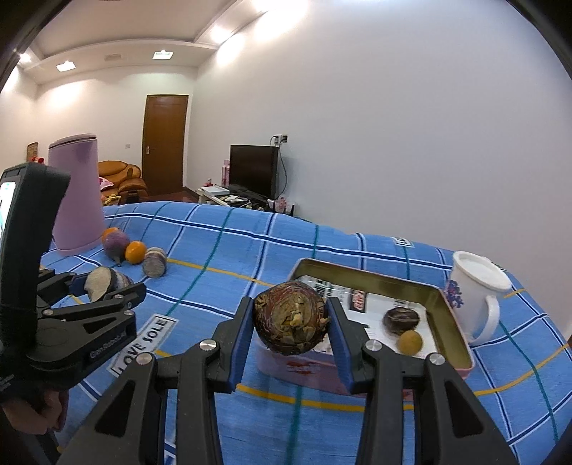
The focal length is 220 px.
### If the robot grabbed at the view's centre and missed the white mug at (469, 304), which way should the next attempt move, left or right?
Right

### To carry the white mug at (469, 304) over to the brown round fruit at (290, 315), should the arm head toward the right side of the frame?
No

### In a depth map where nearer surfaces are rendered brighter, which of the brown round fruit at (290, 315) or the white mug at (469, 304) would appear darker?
The white mug

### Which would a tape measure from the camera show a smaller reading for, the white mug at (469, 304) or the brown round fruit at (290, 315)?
The brown round fruit

